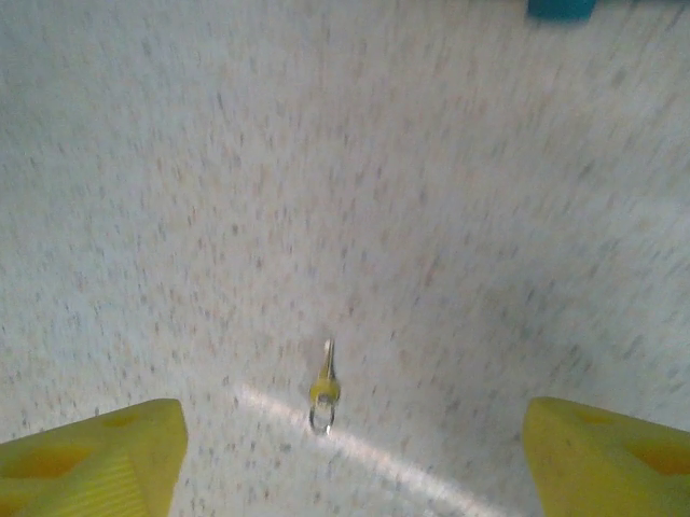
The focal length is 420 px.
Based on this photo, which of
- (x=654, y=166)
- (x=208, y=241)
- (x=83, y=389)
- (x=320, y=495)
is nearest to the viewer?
(x=654, y=166)

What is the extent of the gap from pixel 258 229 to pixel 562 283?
141mm

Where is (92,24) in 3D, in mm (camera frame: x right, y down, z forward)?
(-169, -159, 277)

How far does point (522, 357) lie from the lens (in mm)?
165

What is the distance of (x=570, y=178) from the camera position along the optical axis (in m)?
0.165

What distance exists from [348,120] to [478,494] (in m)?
0.172

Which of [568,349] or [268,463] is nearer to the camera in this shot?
[568,349]

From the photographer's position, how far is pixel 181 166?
237 mm

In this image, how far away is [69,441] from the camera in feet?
0.237

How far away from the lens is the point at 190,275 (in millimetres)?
228

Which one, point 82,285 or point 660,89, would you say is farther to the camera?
point 82,285

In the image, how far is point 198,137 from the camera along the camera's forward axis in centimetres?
23.4

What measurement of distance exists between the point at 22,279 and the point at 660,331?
353 mm

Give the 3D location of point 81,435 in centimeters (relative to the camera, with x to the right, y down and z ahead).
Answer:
(-4.7, 3.1, 7.4)

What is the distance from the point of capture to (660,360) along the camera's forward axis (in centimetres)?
14.9

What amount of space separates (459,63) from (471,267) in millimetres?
91

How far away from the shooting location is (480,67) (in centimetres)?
18.2

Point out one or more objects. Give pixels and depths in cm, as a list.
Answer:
- key (325,386): 19.1 cm
